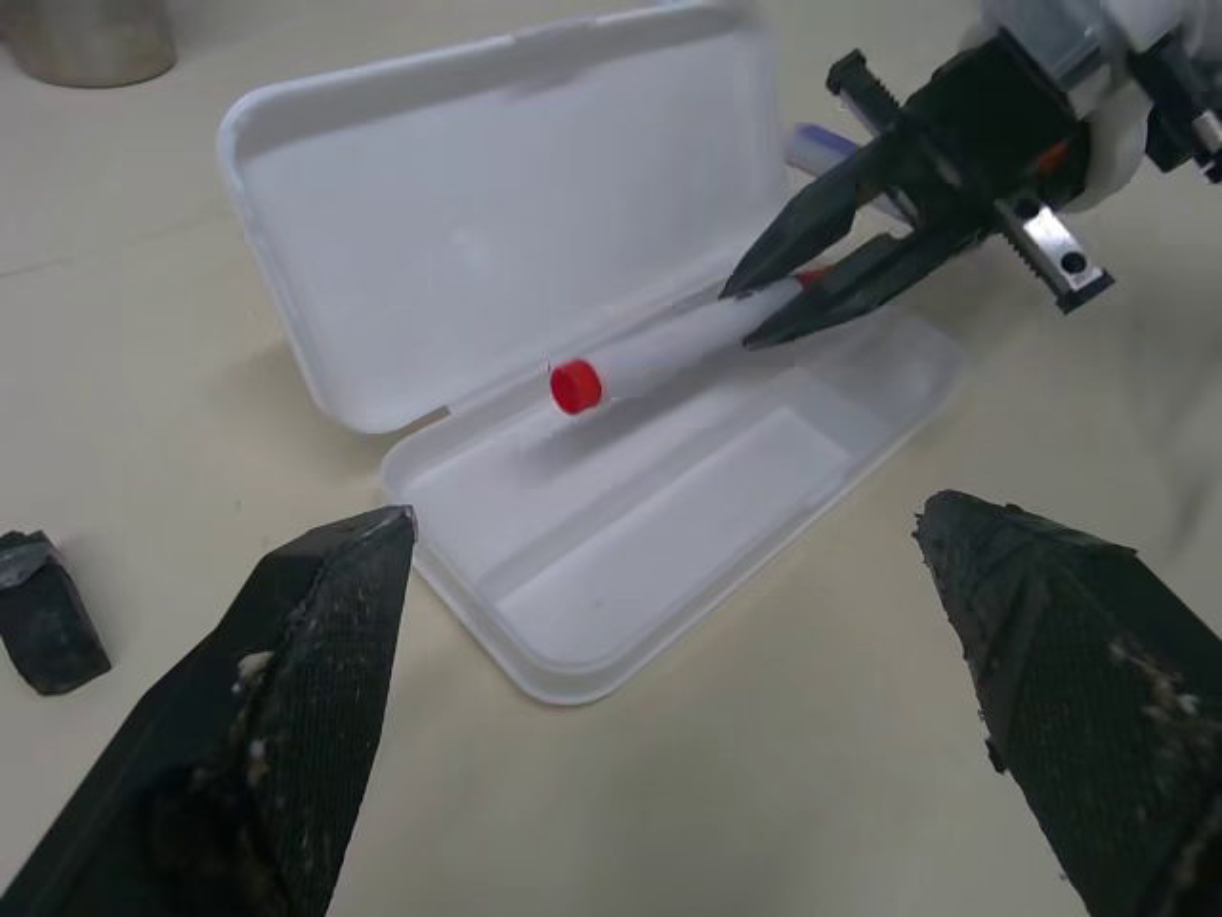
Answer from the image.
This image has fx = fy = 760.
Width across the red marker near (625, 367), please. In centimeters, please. 1.5 centimeters
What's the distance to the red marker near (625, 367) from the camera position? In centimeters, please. 21.6 centimeters
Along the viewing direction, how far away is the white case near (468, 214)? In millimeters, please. 214 millimeters
